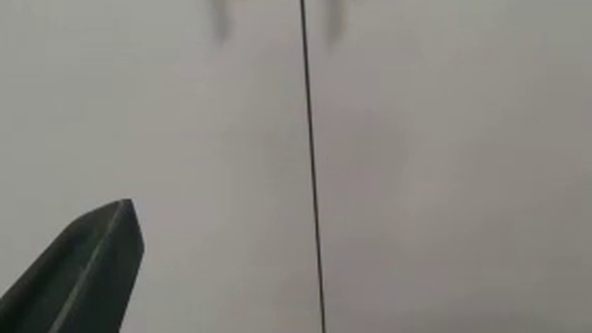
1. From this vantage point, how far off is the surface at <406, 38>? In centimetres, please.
53.6 centimetres.
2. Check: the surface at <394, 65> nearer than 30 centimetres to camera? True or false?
False.
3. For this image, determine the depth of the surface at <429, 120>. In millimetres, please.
580 millimetres.
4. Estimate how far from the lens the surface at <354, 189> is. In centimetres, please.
63.2 centimetres.
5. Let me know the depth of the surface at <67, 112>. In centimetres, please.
59.4 centimetres.
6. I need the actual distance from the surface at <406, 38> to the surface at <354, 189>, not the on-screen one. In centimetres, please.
15.6 centimetres.
